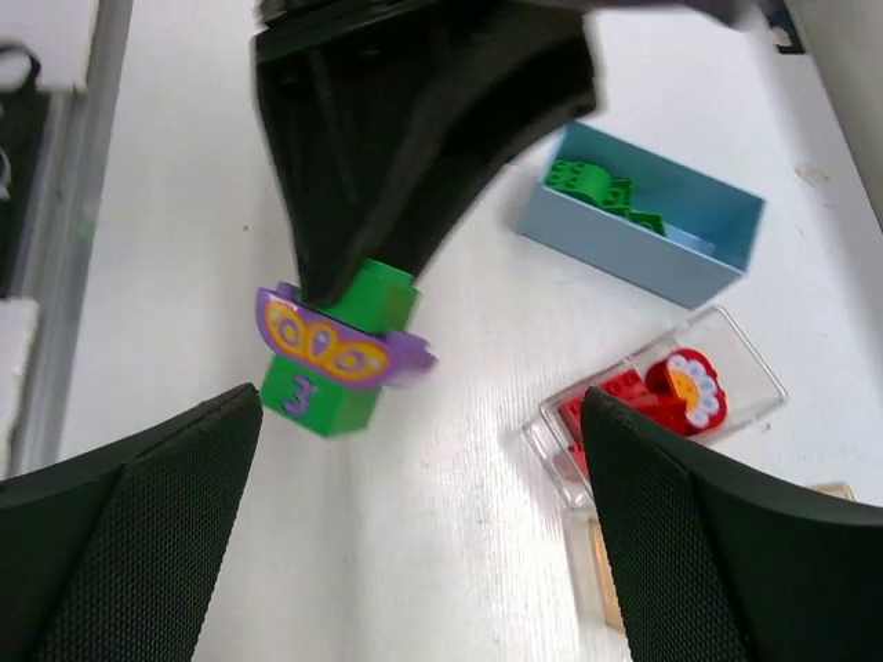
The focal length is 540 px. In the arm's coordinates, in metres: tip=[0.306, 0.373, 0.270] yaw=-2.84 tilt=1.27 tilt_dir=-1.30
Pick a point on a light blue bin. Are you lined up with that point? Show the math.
Light blue bin: pixel (621, 253)
Spot straight below the gripper: (396, 495)
Gap right in the image ≈ 0.169 m
Gap up in the image ≈ 0.183 m
Image right, in the arm's axes = (cos(yaw), sin(yaw)) = (cos(-2.84), sin(-2.84)) = (-0.955, -0.297)
Image up, in the arm's axes = (-sin(yaw), cos(yaw)) = (0.297, -0.955)
Move = gap right * image right + gap up * image up = 0.169 * (-0.955, -0.297) + 0.183 * (0.297, -0.955) = (-0.107, -0.225) m
Goal = tip + move = (0.306, 0.373) + (-0.107, -0.225) = (0.199, 0.148) m
Length of the move = sqrt((-0.107)^2 + (-0.225)^2) = 0.249 m
Lined up (within 0.02 m)? 0.249 >= 0.02, so no
